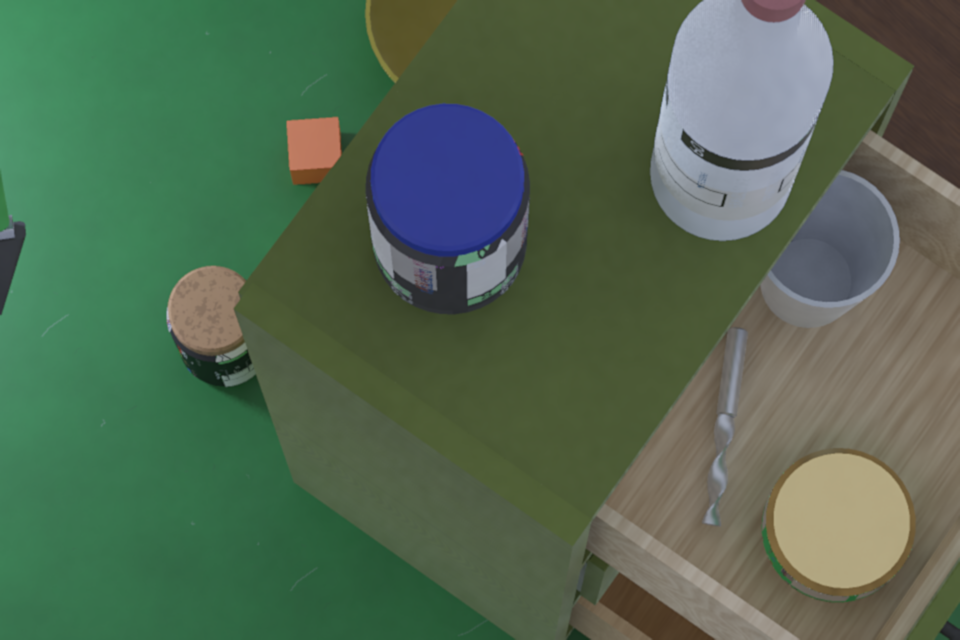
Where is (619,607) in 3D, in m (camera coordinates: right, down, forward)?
(0.096, 0.198, 2.004)

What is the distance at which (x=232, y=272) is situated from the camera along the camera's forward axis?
197.2cm

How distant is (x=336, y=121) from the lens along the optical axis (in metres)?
2.069

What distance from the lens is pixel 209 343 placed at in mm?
1960

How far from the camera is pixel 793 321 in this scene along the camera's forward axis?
1695mm

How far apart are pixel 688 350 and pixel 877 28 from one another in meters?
1.423

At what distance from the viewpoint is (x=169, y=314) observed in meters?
1.966

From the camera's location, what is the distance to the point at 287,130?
2.067 m

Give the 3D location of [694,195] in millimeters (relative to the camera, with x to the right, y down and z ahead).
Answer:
(110, -64, 1489)

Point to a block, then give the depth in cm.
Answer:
[313, 148], 206.4 cm

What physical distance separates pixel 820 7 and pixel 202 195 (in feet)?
2.112

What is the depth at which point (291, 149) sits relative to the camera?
6.772 ft

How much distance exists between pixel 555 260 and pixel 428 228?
14.3 centimetres

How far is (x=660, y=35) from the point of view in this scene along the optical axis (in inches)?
62.24

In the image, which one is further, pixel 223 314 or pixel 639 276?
pixel 223 314

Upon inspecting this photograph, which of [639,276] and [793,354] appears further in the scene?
[793,354]

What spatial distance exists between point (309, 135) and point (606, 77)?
52.6 cm

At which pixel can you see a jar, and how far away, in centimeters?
(210, 326), 196.3 centimeters

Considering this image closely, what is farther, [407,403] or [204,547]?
[204,547]
